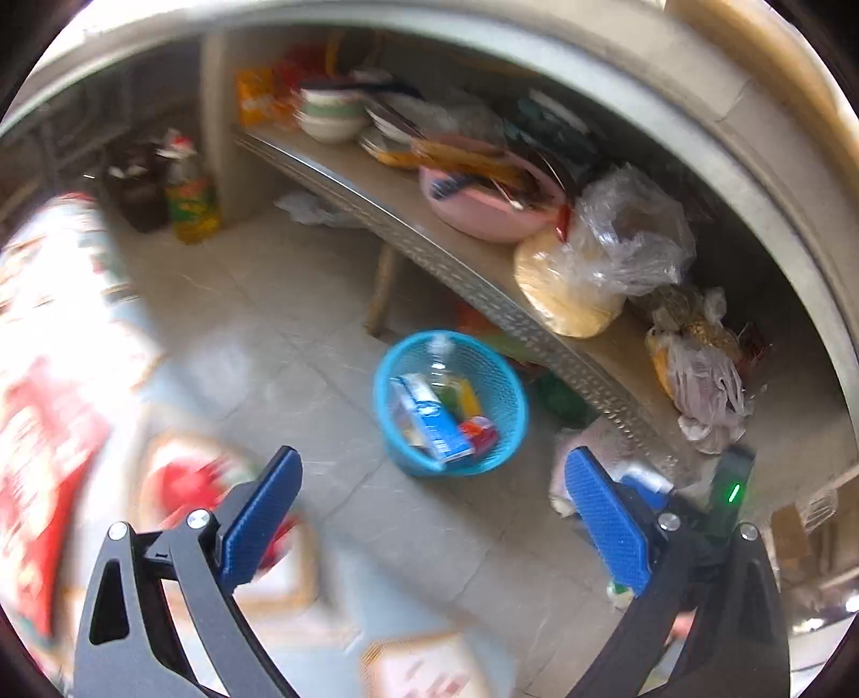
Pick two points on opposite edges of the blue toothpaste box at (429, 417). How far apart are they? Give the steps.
True size: about 5.5 cm
Edges: (414, 429), (444, 407)
Size in the image = sqrt((444 - 414)^2 + (429 - 407)^2) = 37 px
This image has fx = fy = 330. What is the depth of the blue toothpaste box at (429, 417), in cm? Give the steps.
Distance = focal length * true size / size in the image = 330 * 5.5 / 37 = 49.1 cm
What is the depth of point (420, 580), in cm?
53.6
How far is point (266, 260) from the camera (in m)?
0.824
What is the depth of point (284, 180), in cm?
89.1
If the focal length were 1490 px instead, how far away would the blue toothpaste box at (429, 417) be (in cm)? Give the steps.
Distance = focal length * true size / size in the image = 1490 * 5.5 / 37 = 221.5 cm
